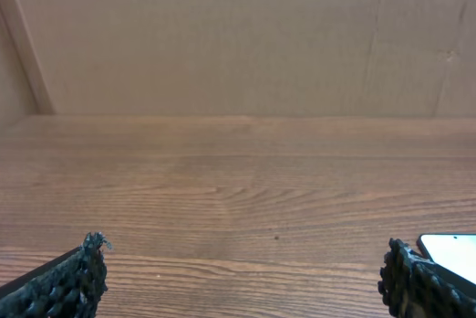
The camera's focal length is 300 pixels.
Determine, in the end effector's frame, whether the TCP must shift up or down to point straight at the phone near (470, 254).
down
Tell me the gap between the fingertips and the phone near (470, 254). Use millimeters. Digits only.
305
